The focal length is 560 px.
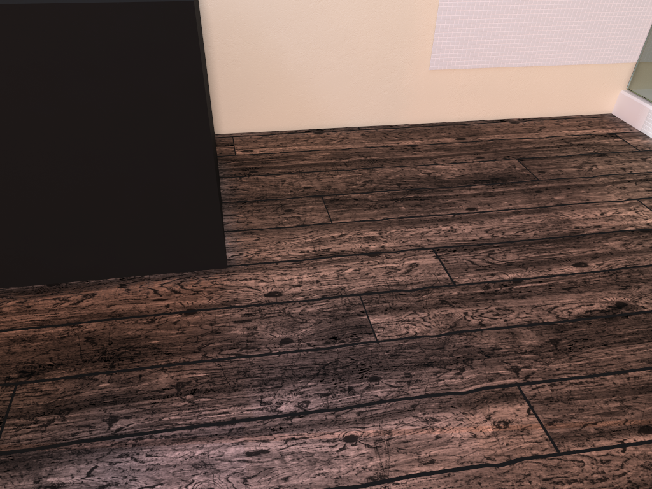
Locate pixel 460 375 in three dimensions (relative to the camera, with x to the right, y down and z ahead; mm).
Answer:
(343, 275, 1435)

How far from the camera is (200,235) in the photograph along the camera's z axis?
5.51 ft

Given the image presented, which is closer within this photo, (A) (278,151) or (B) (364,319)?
(B) (364,319)

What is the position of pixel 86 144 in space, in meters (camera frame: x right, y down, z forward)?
(-0.61, -0.31, 1.43)

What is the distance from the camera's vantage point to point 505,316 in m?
1.62

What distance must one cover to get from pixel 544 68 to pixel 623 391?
1868mm

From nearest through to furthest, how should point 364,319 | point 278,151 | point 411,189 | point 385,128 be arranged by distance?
point 364,319 < point 411,189 < point 278,151 < point 385,128

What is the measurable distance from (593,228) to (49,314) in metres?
1.80

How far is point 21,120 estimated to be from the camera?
1.36 meters

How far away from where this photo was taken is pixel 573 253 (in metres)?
1.89

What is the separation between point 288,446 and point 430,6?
2023mm

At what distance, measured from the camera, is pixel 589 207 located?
7.01 ft

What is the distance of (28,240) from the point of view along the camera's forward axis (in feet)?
5.19

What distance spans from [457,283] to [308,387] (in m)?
0.62

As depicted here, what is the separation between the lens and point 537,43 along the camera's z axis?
2.65m

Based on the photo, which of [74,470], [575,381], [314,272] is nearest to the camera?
[74,470]

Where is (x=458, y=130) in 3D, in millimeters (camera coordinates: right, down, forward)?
(645, -665, 2743)

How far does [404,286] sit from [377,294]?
0.09 metres

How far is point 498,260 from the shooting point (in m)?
1.84

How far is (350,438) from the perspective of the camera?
128cm

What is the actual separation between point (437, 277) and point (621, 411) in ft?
2.06

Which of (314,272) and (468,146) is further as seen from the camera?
(468,146)

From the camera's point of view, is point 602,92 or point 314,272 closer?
point 314,272
